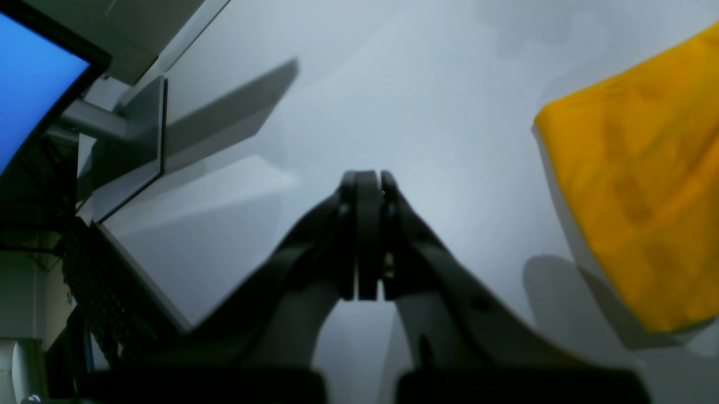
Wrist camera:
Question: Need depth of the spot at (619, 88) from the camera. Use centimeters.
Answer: Somewhere near 20 cm.

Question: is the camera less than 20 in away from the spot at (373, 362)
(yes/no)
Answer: yes

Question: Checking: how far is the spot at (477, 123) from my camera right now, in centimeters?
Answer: Approximately 25 cm.

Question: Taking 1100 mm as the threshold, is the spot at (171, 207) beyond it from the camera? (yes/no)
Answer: no

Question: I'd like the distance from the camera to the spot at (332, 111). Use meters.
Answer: It's 0.35 m away.

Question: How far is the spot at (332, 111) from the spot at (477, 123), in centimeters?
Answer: About 17 cm apart.

